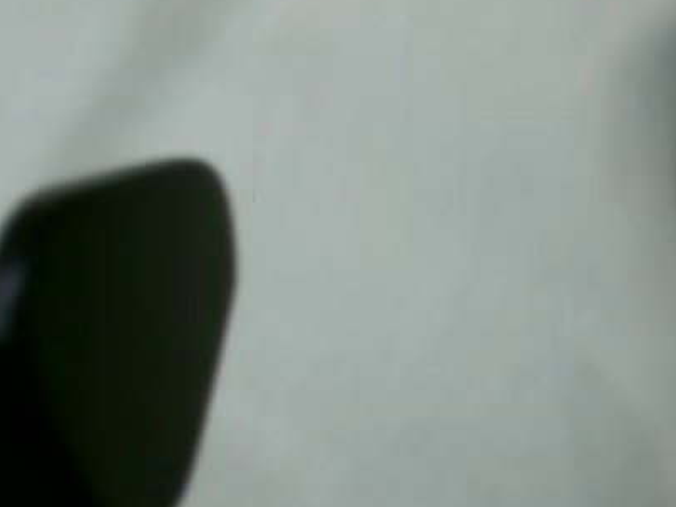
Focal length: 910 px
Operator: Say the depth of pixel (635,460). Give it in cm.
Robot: 19.6 cm
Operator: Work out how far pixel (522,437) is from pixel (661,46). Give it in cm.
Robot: 10.1 cm
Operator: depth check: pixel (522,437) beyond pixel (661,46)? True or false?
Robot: true
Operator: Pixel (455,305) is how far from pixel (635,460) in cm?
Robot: 5.4 cm
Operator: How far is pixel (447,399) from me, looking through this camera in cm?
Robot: 22.4 cm
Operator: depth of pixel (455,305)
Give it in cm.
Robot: 21.0 cm
